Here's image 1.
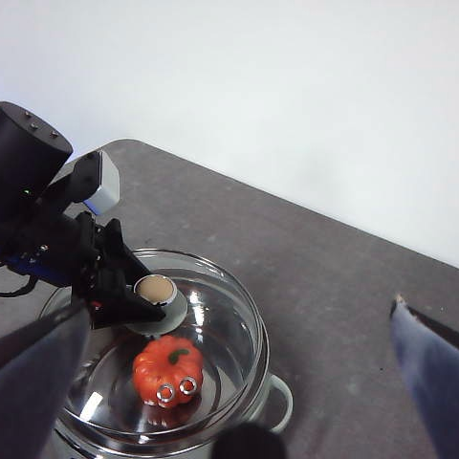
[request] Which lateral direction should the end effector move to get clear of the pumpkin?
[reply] Right
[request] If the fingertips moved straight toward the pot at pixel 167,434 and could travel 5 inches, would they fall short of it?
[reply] Yes
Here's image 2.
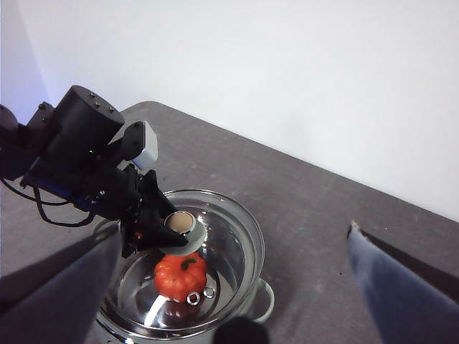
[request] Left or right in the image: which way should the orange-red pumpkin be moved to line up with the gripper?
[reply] Right
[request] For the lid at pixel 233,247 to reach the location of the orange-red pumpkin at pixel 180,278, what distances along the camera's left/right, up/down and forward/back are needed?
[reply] Left by 3.1 inches, down by 1.2 inches and back by 2.6 inches
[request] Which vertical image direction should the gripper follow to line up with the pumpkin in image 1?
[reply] Down
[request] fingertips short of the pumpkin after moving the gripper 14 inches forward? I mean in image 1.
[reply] No
